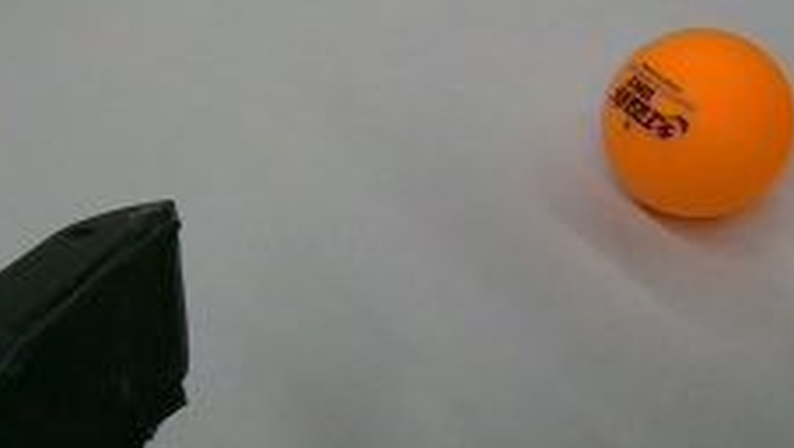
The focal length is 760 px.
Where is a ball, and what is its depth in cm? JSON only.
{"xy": [697, 120], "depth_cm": 14.4}
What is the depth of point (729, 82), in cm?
14.7
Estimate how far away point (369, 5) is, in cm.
22.2
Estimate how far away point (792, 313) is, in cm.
15.1
